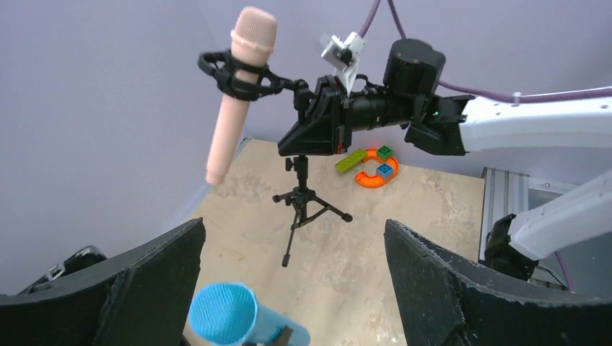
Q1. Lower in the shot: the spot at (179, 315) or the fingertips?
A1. The spot at (179, 315).

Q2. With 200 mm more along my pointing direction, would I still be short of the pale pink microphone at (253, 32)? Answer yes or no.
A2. Yes.

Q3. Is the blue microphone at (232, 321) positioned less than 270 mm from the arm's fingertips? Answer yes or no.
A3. Yes.

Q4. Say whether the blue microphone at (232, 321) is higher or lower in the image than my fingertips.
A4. Lower.

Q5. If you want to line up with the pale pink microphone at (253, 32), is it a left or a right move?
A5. Left.

